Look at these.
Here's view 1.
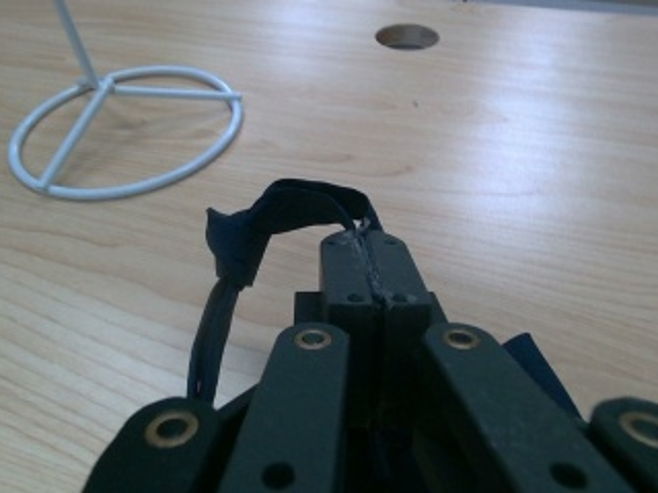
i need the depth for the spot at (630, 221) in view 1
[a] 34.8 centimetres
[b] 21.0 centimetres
b
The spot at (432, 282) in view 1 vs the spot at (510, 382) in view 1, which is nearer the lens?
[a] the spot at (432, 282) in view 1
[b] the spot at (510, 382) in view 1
b
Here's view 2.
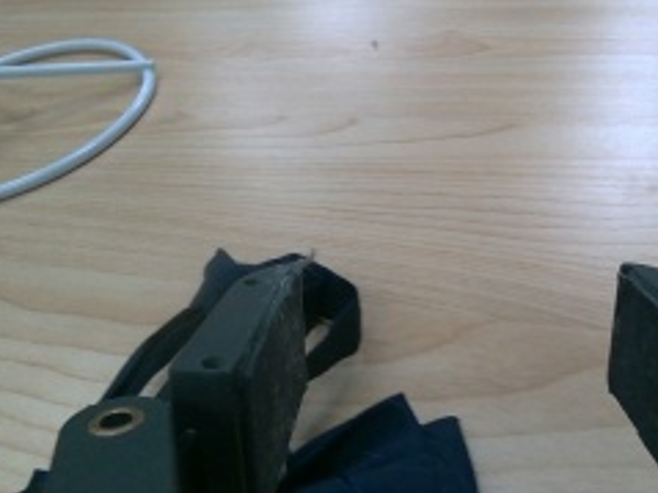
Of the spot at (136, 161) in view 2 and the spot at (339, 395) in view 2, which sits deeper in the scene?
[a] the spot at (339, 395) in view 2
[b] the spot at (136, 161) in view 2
b
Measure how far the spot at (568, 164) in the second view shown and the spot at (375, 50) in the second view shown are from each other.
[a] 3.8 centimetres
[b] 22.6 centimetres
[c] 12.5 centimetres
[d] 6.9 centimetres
c
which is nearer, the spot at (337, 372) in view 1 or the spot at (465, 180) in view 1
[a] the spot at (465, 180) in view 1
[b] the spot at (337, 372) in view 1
b
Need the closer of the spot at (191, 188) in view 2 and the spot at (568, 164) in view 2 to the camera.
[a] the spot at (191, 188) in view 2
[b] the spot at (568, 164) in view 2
b
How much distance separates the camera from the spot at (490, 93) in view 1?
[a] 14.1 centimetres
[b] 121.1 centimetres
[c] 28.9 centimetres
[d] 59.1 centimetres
c
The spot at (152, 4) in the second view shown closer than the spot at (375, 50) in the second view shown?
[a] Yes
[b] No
b
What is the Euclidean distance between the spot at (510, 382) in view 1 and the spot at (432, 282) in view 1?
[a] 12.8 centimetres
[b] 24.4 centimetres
a
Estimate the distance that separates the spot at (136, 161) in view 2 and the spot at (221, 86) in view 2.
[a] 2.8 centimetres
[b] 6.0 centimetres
b
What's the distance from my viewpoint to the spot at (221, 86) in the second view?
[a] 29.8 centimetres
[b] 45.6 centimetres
a
